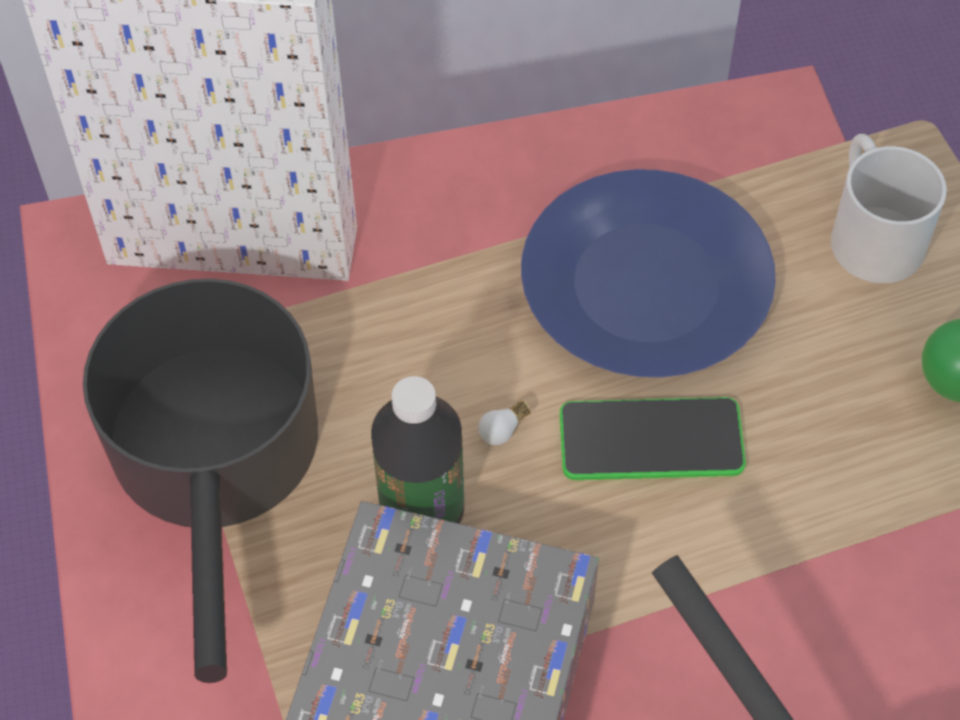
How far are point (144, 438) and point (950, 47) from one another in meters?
1.48

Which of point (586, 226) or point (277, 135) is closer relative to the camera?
point (277, 135)

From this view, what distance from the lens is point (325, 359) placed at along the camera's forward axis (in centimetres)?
143.9

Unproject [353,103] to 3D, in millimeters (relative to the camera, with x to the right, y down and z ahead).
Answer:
(-130, -264, 1827)

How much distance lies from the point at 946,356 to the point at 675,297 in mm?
226

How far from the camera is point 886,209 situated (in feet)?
4.96

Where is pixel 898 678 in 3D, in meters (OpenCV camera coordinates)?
(0.305, 0.232, 1.290)

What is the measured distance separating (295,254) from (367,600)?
340 mm

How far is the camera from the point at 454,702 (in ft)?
3.94

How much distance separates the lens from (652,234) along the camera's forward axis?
1498mm

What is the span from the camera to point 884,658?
1298mm

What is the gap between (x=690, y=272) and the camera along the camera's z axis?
1477mm

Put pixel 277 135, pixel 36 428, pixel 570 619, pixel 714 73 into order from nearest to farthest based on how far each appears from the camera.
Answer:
pixel 570 619 < pixel 277 135 < pixel 714 73 < pixel 36 428

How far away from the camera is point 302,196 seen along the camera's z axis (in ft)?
4.55

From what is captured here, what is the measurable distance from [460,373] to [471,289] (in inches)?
3.25

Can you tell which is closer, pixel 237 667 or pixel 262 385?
pixel 237 667

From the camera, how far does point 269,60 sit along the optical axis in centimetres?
125.5
